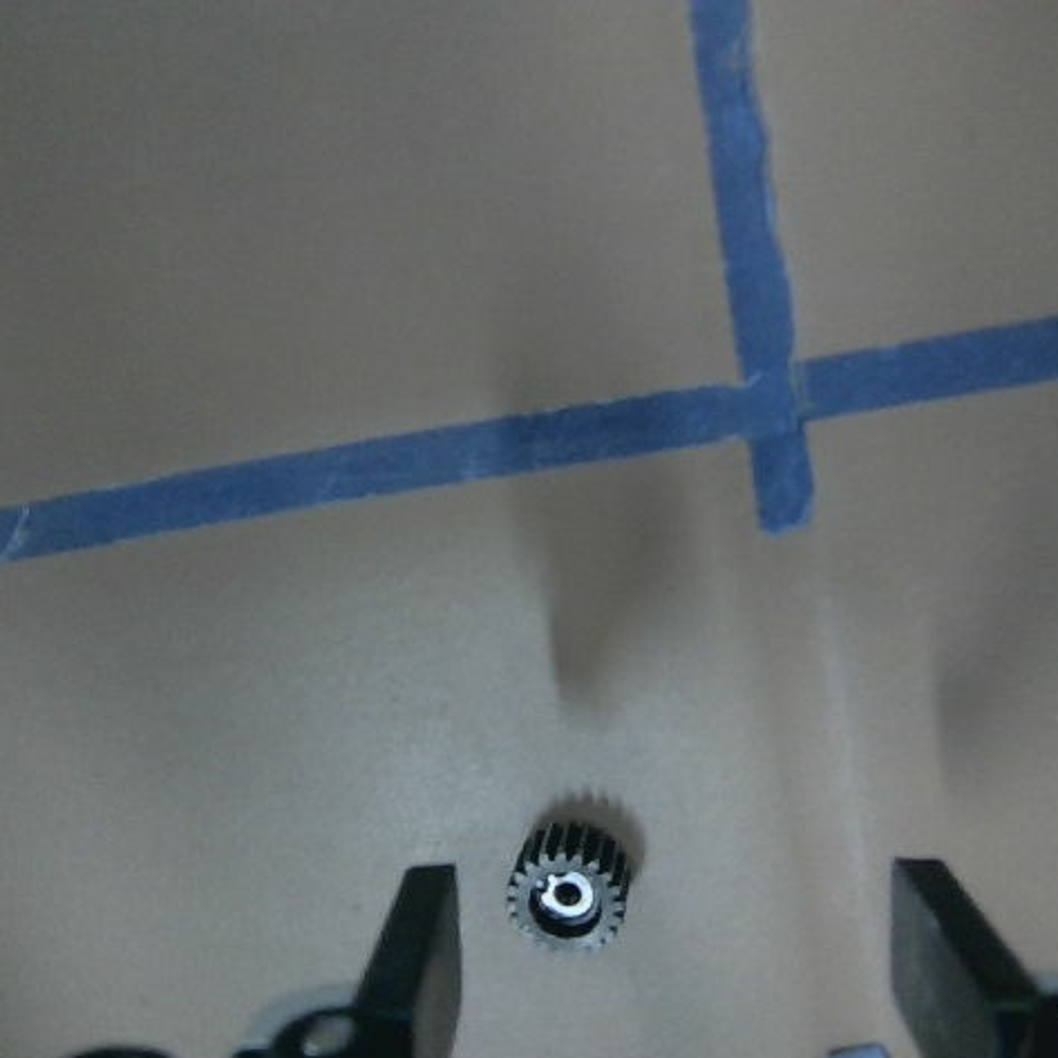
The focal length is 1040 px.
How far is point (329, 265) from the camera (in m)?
0.175
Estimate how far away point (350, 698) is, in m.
0.193
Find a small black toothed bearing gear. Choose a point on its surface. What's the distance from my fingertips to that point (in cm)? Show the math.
Where the fingertips would meet: at (671, 911), depth: about 16.0 cm
Small black toothed bearing gear: at (569, 889), depth: about 19.0 cm
Ahead = object depth - fingertip depth = 19.0 - 16.0 = 3.0 cm
Right of the fingertips: about -1.7 cm
Down from the fingertips: about 0.7 cm
Total distance = sqrt(ahead^2 + right^2 + down^2) = sqrt(3.0^2 + (-1.7)^2 + 0.7^2) = 3.5 cm
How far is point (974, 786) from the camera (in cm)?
18.3
